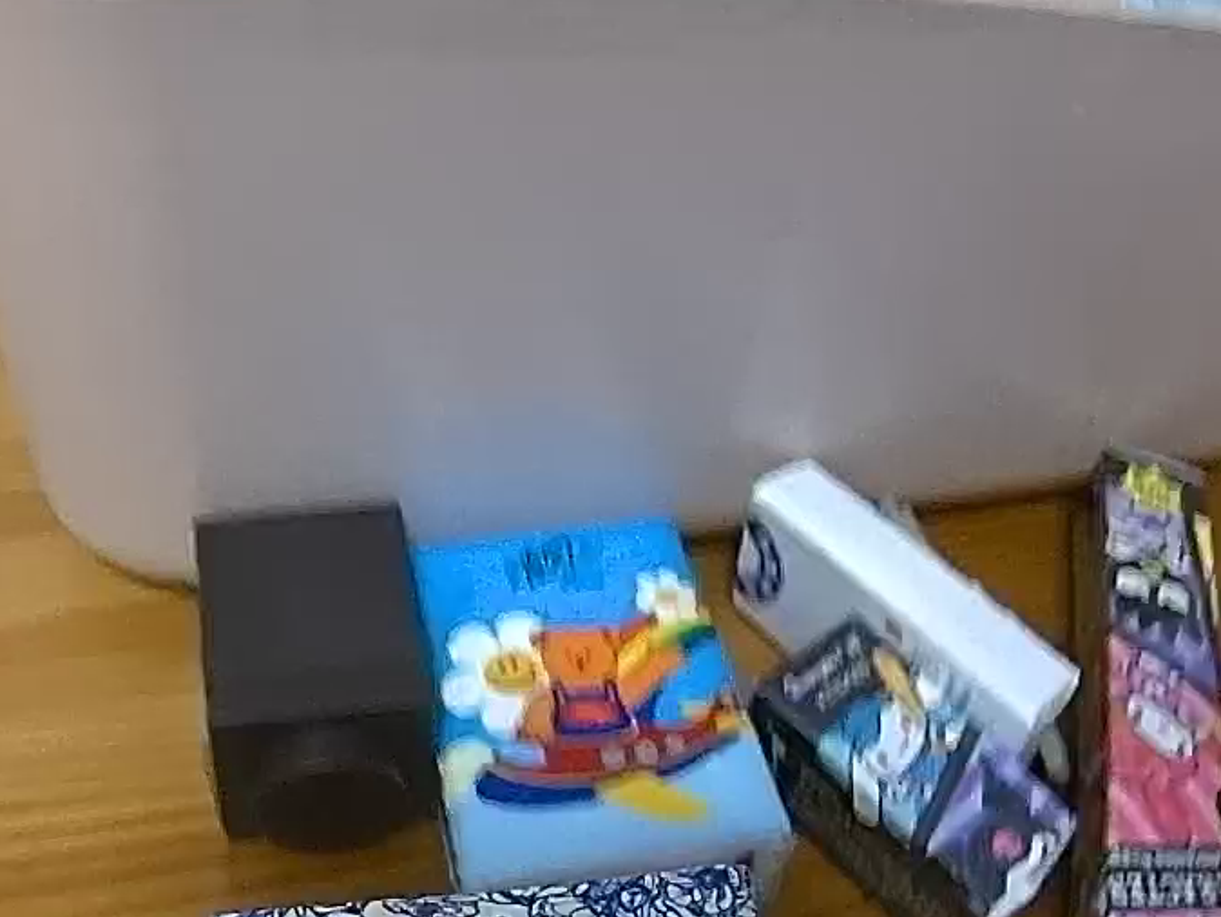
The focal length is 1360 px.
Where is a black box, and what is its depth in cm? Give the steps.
Location: (316, 673)
Opposite edges: (305, 507), (330, 852)
Span in the image = √((330 − 305)² + (852 − 507)²) = 346 px
True span ≈ 5.2 cm
Distance from the camera = focal length × true span / span in the image = 1360 × 5.2 / 346 = 20.4 cm
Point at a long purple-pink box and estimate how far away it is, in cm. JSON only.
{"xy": [1158, 745], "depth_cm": 20.0}
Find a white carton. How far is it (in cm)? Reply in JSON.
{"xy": [913, 591], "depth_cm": 20.7}
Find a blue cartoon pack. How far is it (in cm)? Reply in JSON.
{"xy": [587, 700], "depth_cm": 19.8}
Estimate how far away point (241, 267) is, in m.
0.169
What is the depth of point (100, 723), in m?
0.216
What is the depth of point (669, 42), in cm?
15.1
